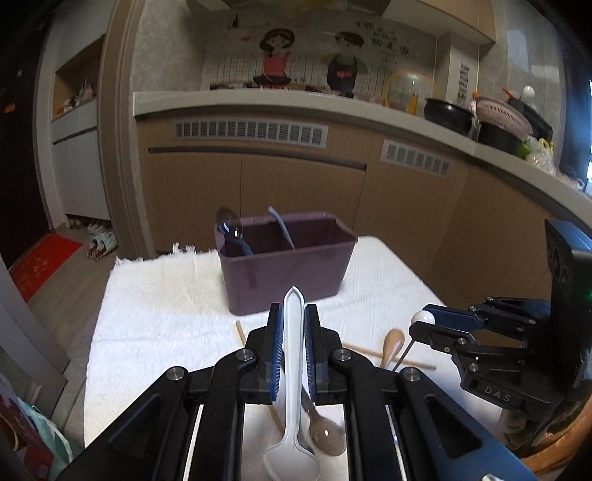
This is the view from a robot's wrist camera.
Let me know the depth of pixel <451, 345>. 5 inches.
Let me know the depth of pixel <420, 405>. 2 inches.
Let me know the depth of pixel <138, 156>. 30 inches.
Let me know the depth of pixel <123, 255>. 37 inches.
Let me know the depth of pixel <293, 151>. 29 inches.
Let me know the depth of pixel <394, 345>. 11 inches.
